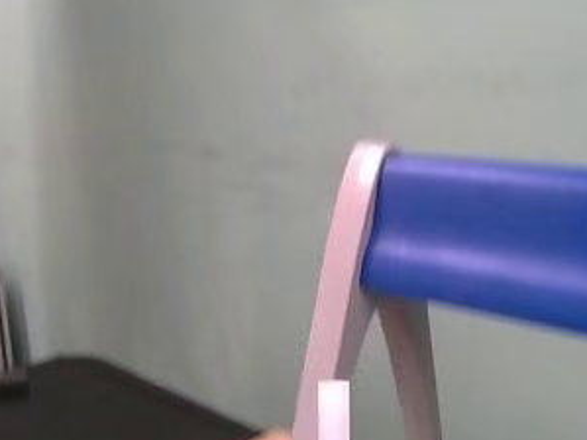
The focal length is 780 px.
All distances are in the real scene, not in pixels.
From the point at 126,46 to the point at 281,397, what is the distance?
59.2cm

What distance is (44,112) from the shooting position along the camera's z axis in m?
1.447

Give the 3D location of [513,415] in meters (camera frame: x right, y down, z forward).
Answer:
(0.229, 0.204, 0.804)

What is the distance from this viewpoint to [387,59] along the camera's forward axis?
0.856 m

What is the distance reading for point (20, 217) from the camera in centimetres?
160.5

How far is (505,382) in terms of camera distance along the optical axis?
2.642ft

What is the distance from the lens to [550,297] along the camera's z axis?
321mm

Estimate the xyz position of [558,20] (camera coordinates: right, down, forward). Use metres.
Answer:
(0.242, -0.182, 0.710)

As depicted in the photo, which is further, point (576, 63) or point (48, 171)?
point (48, 171)

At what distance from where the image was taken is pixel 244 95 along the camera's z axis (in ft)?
3.403

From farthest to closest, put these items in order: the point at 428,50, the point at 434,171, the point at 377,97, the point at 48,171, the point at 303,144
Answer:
the point at 48,171, the point at 303,144, the point at 377,97, the point at 428,50, the point at 434,171

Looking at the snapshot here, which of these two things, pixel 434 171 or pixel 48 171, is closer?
pixel 434 171

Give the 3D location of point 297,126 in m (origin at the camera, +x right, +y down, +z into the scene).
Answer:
(0.005, -0.117, 0.976)

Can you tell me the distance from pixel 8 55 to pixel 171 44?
1.780ft

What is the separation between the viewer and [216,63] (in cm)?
106.7

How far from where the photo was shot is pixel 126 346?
137.7 cm

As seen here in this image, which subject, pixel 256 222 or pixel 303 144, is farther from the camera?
pixel 256 222

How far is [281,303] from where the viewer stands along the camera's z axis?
41.57 inches

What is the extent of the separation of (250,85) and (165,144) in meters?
0.221

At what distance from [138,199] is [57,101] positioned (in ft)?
0.937

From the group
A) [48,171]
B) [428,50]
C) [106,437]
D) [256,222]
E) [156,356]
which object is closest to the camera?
[106,437]

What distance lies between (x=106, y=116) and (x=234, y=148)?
1.083 feet

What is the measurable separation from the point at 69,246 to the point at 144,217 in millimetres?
279
